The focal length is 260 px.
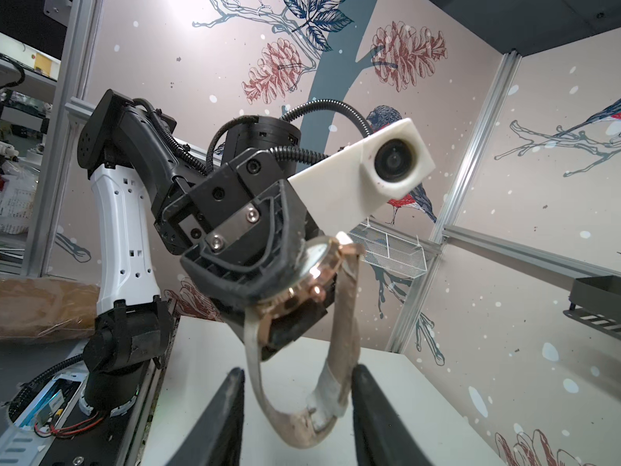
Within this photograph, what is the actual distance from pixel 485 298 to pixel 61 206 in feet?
3.478

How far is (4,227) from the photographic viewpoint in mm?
648

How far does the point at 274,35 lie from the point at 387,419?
28.78 inches

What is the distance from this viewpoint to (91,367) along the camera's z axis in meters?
0.311

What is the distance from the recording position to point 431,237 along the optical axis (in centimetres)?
88.6

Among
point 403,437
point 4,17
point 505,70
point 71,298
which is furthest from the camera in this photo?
point 505,70

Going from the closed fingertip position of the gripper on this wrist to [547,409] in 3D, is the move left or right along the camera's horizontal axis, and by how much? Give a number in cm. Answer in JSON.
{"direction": "right", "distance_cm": 49.5}

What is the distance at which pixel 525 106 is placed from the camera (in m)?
0.769

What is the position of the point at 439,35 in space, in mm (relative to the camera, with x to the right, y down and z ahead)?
(361, -520, 750)

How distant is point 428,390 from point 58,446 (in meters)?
0.777

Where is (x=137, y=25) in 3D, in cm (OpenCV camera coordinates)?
(-36.0, -40.1, 52.0)

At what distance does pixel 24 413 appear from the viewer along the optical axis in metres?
0.310

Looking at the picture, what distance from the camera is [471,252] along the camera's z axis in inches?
31.23

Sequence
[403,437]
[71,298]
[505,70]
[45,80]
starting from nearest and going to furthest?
[403,437] < [71,298] < [45,80] < [505,70]

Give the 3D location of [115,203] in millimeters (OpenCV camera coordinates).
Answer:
(-268, -38, 346)

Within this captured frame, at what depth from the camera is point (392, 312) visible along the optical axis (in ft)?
3.013

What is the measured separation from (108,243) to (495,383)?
856 mm

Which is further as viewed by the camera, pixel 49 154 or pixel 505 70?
pixel 505 70

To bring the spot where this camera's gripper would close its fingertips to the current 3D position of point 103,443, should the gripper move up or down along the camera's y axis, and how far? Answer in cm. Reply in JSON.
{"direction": "down", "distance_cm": 19.3}

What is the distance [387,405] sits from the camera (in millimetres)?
76

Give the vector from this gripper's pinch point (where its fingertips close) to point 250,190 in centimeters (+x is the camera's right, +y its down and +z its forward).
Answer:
(-2.8, -7.1, 4.3)

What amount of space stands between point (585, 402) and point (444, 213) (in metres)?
0.507

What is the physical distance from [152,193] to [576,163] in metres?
0.876

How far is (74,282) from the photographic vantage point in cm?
49.8

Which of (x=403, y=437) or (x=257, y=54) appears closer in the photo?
(x=403, y=437)

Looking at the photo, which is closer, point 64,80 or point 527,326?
point 64,80

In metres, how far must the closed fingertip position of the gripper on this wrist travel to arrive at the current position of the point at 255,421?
0.426
